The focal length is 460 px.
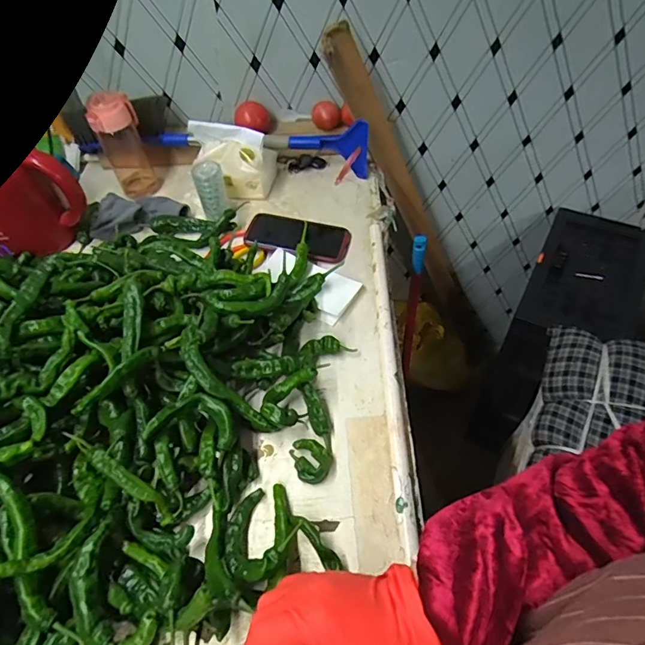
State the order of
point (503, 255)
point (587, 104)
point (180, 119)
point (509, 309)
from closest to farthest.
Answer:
point (180, 119) → point (587, 104) → point (503, 255) → point (509, 309)

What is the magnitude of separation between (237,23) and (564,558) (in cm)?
96.4

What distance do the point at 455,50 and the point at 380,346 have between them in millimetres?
684

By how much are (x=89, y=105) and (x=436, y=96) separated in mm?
694

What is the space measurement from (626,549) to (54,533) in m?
0.52

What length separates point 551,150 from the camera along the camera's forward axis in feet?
3.84

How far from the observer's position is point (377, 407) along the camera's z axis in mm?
598

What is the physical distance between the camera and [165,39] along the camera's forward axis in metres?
0.89

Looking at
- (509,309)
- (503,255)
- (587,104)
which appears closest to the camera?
(587,104)

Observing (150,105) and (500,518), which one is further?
(150,105)

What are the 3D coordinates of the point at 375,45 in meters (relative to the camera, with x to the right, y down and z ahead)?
(0.104, -0.540, 0.902)

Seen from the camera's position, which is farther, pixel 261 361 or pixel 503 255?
pixel 503 255

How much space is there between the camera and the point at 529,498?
1.073 ft

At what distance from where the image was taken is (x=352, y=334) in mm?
677

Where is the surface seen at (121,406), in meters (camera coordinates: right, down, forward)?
(-0.244, 0.102, 0.560)

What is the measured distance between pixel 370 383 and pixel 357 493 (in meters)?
0.15

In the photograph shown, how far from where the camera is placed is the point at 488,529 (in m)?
0.32

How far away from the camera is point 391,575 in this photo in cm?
33.5

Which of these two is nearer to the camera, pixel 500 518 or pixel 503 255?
pixel 500 518

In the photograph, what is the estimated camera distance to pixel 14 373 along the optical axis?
0.53 meters

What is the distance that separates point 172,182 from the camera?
972 mm

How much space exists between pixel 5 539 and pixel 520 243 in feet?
4.39

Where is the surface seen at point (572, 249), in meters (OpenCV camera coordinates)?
(0.604, -0.176, 1.115)
